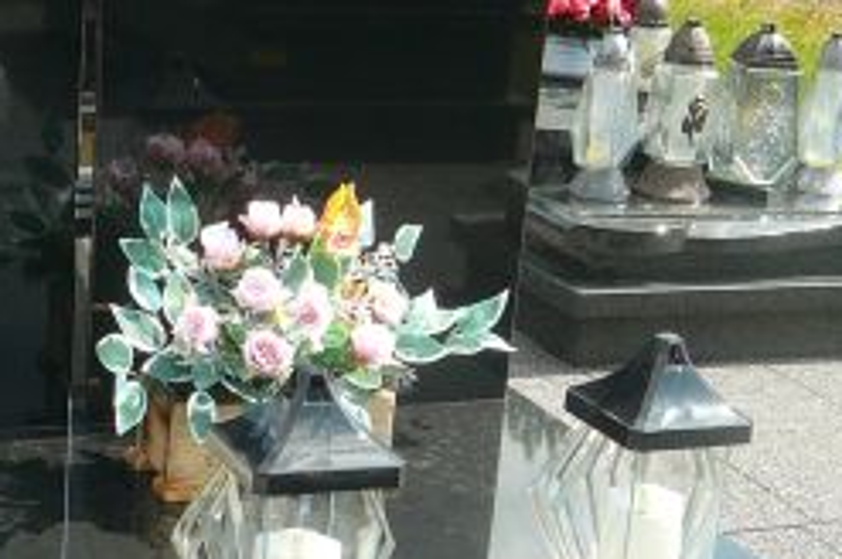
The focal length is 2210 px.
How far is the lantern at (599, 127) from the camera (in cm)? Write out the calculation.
Endpoints: (609, 29), (602, 204)
True span ≈ 35.1 cm
Span in pixels = √((609 − 602)² + (204 − 29)²) = 175 px
Distance = focal length × true span / span in pixels = 2210 × 35.1 / 175 = 443.3 cm
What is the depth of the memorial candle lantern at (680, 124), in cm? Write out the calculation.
Endpoints: (687, 20), (671, 205)
True span ≈ 37.2 cm
Span in pixels = √((687 − 671)² + (205 − 20)²) = 186 px
Distance = focal length × true span / span in pixels = 2210 × 37.2 / 186 = 442.0 cm
